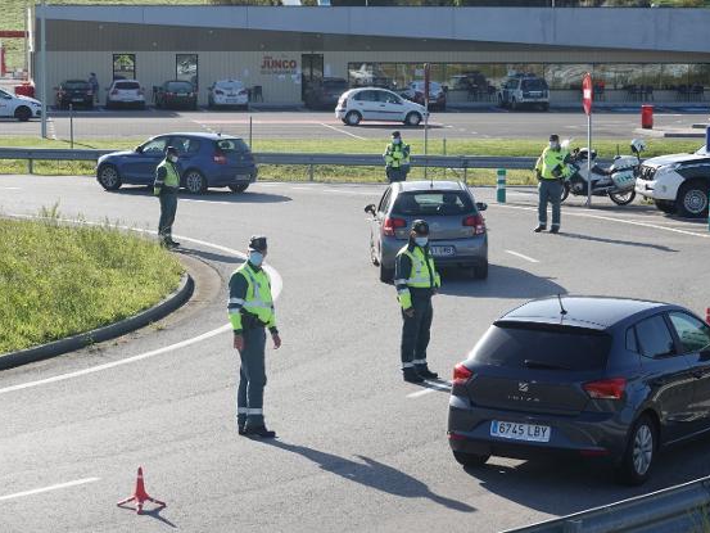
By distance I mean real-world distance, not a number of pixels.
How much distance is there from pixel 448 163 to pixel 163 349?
2244 cm

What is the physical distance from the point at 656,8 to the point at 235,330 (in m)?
67.3

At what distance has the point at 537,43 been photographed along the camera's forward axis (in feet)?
255

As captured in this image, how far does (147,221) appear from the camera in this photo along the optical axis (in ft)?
100

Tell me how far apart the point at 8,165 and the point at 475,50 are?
39720 millimetres

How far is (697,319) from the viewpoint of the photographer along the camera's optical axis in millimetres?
13368

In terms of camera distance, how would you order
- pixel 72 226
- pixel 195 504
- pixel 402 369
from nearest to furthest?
pixel 195 504, pixel 402 369, pixel 72 226

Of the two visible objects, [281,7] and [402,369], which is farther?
[281,7]

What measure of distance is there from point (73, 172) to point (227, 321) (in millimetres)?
22485

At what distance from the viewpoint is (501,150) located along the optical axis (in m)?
47.4

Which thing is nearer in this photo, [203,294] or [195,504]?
[195,504]

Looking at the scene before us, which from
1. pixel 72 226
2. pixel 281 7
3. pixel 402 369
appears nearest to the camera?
pixel 402 369

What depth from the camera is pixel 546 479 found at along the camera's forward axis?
1241 centimetres

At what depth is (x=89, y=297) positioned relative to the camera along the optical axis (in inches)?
806

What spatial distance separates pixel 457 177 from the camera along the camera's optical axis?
40.8 m

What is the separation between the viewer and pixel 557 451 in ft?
38.9

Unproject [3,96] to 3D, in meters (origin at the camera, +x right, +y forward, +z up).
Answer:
(-14.17, 63.56, 6.83)

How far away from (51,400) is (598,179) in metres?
21.1

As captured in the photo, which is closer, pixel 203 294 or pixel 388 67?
pixel 203 294

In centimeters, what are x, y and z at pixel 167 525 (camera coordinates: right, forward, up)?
(-131, 1099, -181)

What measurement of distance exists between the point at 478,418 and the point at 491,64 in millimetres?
68494

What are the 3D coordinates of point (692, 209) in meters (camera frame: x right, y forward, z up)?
(6.85, 32.00, 1.15)

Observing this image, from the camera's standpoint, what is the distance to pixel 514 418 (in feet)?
39.5
